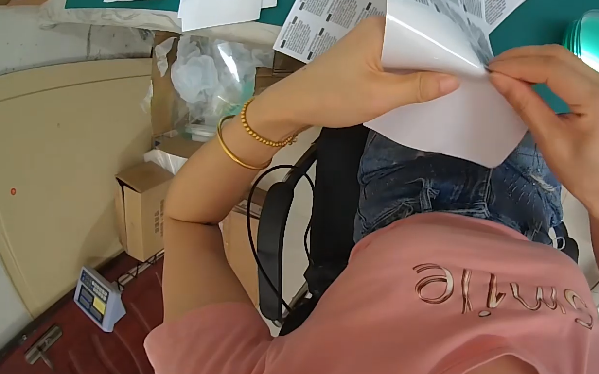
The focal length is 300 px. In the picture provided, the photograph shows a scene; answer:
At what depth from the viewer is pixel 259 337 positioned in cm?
19.8

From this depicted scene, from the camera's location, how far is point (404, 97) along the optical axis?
0.552 ft

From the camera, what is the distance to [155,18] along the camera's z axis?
357mm

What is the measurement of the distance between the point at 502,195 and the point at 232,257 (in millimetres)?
1079

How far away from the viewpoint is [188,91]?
80.6 cm

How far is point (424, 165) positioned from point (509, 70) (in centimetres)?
28.2

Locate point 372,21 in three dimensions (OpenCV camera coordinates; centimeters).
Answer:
(3.9, -9.7, 15.3)

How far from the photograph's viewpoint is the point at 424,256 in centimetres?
19.3

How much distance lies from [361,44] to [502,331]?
0.629 ft

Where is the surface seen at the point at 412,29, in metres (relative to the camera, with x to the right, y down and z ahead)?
(0.061, -0.091, 0.147)

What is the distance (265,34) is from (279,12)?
3.3cm

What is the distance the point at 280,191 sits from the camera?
50.4 centimetres

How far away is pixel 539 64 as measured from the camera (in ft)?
0.383

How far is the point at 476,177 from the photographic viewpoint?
31.6 cm

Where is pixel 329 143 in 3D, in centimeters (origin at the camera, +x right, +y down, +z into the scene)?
(5.9, -8.5, 58.2)

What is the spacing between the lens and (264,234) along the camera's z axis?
0.505m
